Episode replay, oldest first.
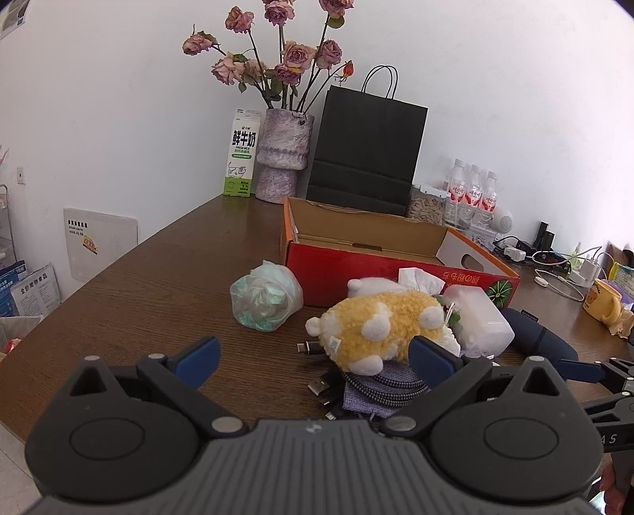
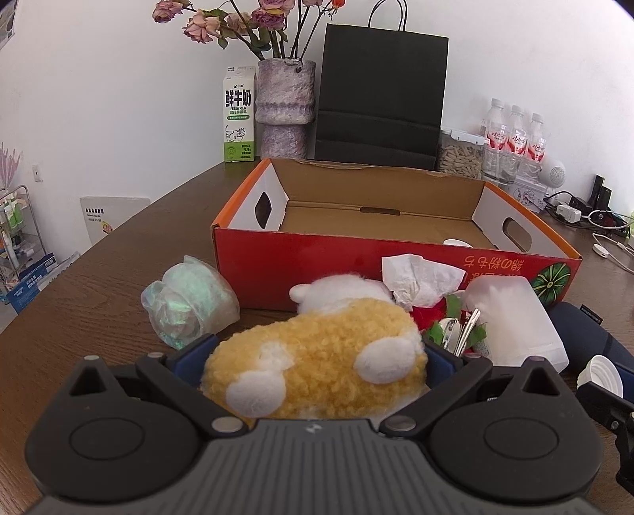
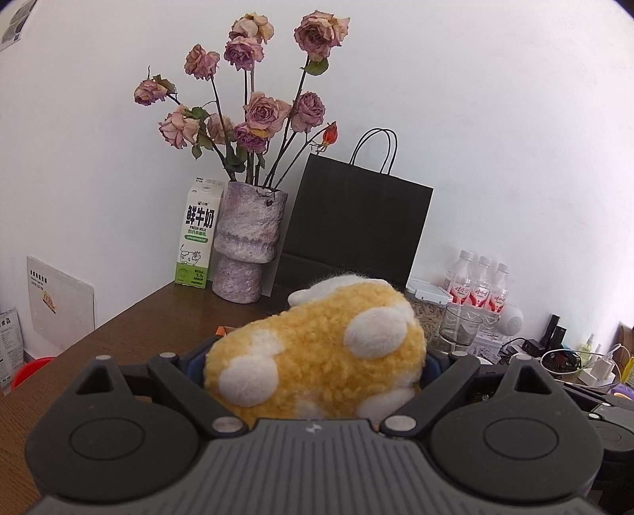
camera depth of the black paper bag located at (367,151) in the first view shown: 68.2 cm
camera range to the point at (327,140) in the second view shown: 58.0 cm
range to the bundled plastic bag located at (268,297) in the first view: 25.2 cm
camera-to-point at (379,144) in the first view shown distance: 67.5 cm
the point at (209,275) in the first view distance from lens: 35.0 cm
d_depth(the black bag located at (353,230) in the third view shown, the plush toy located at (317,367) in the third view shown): 46.2 cm
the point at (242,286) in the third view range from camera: 59.7 cm
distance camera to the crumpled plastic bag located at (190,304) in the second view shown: 16.7 cm
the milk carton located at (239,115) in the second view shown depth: 59.5 cm
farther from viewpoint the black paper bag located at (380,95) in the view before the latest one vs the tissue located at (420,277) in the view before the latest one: The black paper bag
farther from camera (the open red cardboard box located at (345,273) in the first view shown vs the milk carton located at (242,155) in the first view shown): The milk carton
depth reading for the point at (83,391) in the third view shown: 6.4 cm
